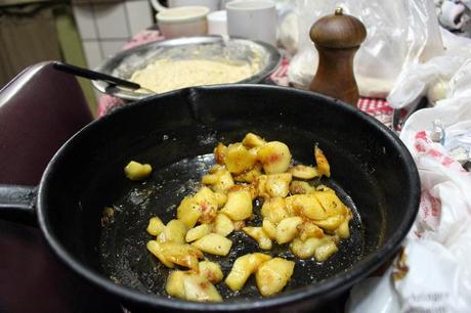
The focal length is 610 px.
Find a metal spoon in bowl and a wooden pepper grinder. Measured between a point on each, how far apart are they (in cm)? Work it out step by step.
Metal spoon in bowl: pixel (98, 76), depth ≈ 79.7 cm
Wooden pepper grinder: pixel (337, 55), depth ≈ 76.8 cm
Offset in the image plane ≈ 30.6 cm
Depth offset = 79.7 − 76.8 = 2.9 cm
Total distance = √(offset in the image plane² + depth offset²) = √(30.6² + 2.9²) = 30.7 cm
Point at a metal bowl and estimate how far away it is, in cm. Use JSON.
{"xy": [188, 52], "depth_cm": 106.8}
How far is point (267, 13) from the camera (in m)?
1.033
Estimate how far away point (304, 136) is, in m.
0.767
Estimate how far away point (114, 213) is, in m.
0.719
